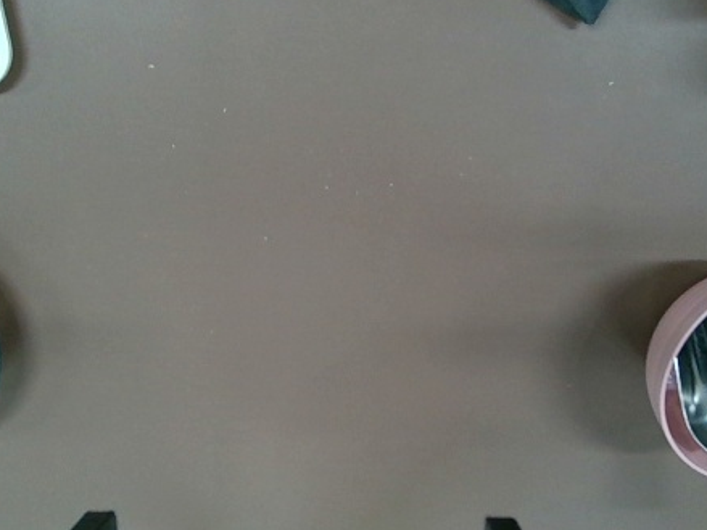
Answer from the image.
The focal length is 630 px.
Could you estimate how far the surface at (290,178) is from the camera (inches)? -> ~21.0 in
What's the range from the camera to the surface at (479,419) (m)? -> ~0.610 m
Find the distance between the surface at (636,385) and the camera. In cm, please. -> ~60.5 cm
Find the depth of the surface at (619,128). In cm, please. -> ~53.1 cm
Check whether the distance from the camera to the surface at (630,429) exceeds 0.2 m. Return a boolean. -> true
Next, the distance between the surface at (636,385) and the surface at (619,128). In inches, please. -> ~9.9 in
